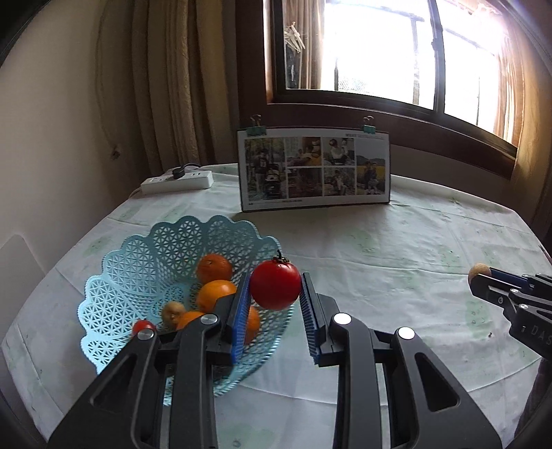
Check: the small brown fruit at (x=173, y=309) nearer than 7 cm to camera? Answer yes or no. no
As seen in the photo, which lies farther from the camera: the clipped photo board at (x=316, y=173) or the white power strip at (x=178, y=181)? the white power strip
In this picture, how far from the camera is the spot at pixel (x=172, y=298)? roughly 21.0 cm
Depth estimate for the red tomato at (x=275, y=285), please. roughly 10.2 cm
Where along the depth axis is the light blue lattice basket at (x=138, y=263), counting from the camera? roughly 21.9 cm
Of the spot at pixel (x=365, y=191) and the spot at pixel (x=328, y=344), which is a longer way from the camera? the spot at pixel (x=365, y=191)
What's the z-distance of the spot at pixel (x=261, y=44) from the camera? roughly 56.6 cm
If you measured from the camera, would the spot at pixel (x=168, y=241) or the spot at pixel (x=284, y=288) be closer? the spot at pixel (x=284, y=288)
